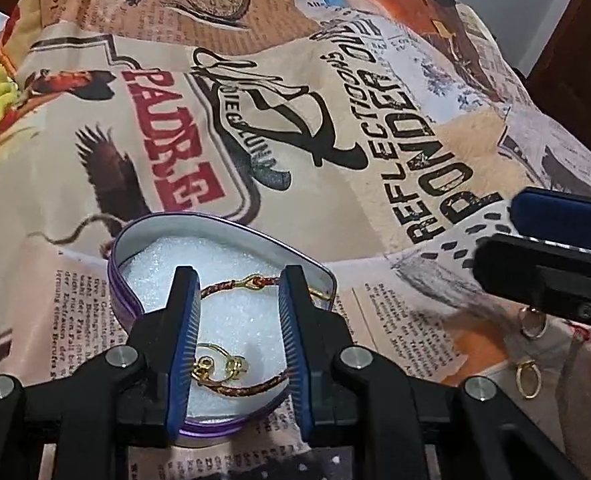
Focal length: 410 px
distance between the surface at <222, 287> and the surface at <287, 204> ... 8 centimetres.
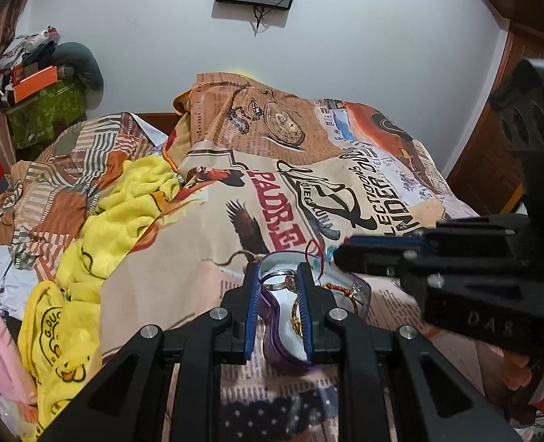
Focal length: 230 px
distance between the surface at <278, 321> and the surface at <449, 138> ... 234 centimetres.
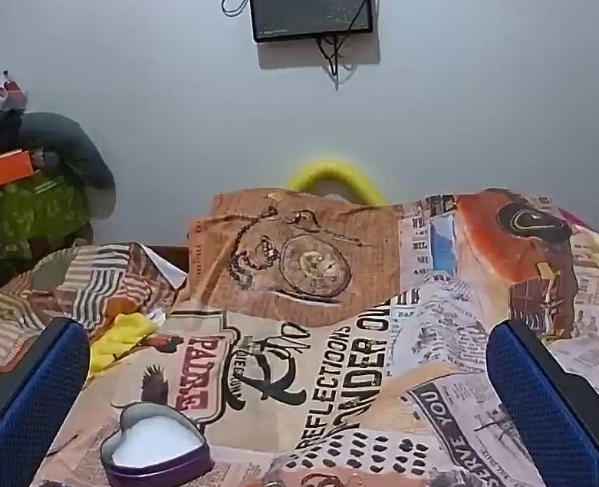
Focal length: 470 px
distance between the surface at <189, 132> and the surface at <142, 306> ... 83 centimetres.
